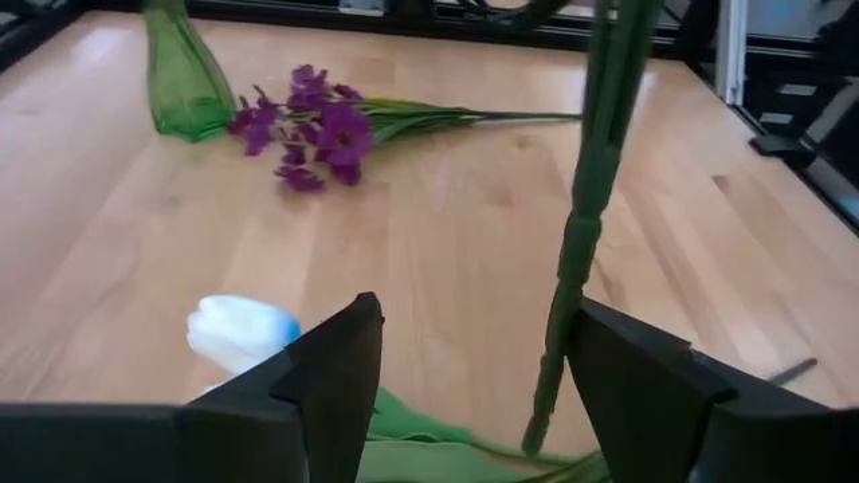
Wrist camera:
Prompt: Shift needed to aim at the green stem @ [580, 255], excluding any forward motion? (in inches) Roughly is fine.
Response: About 1 in right and 1 in up.

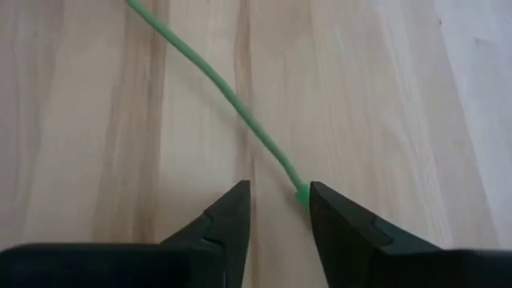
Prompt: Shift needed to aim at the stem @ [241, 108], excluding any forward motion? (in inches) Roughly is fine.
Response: About 1 in left and 1 in up.

